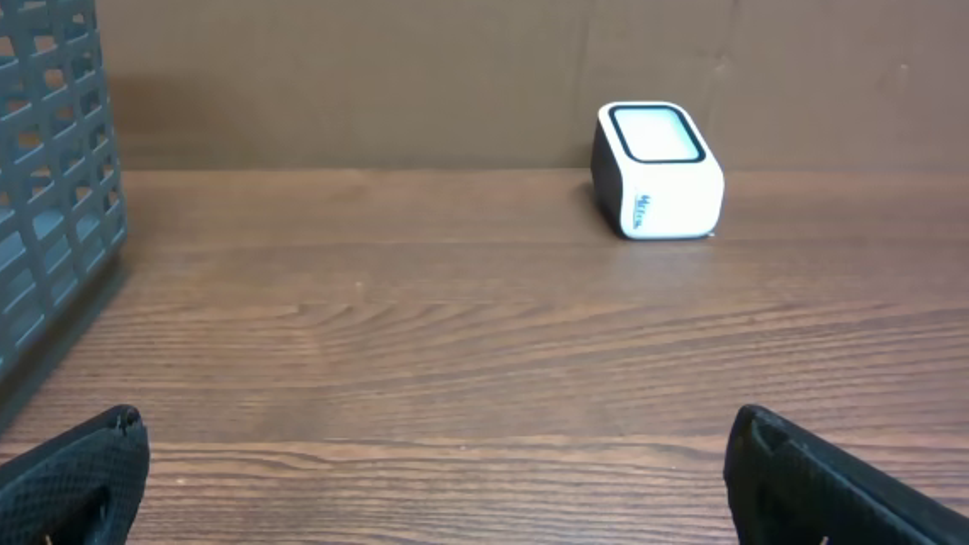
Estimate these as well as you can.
<question>Give the distance from the end effector fingertips to the small white barcode scanner.</question>
<answer>About 42.7 centimetres.</answer>
